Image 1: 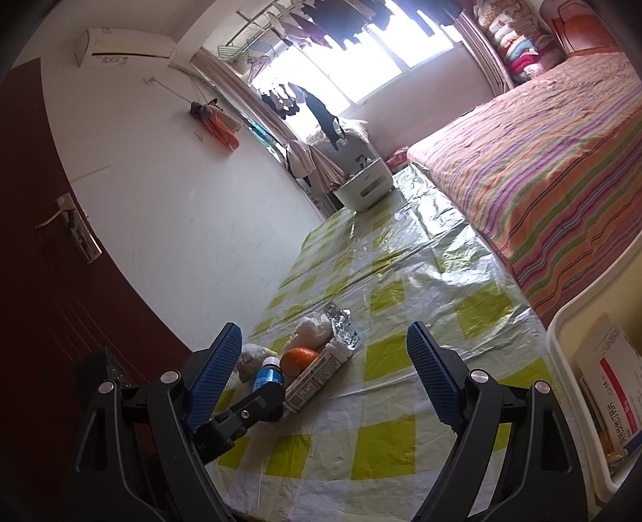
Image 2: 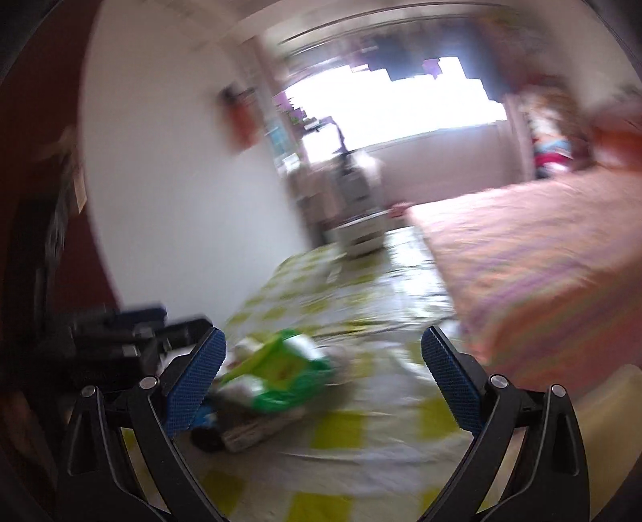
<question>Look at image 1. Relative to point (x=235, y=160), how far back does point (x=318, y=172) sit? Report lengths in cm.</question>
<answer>60.5</answer>
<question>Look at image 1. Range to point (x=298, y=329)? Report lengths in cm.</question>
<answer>35.7</answer>
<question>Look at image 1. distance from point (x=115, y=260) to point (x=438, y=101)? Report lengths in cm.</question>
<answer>298.1</answer>
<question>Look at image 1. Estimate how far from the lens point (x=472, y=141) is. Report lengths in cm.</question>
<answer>63.6</answer>
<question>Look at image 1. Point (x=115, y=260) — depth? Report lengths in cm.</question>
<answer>53.9</answer>
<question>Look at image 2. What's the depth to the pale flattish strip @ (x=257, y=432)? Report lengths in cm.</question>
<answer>21.8</answer>
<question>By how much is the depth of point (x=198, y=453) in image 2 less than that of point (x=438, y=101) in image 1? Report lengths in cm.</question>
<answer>183.2</answer>
